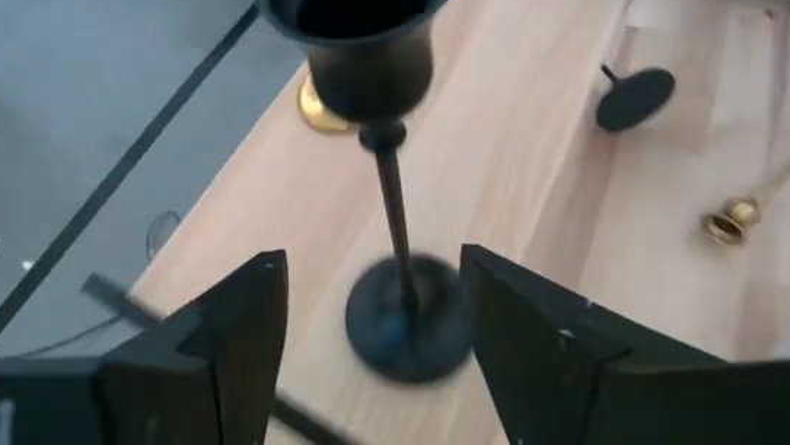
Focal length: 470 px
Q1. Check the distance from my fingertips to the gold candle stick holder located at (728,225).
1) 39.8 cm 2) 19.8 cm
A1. 1)

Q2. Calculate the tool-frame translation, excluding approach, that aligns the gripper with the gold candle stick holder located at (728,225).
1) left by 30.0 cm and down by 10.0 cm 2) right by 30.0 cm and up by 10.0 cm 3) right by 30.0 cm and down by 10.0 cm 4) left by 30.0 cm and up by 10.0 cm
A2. 3)

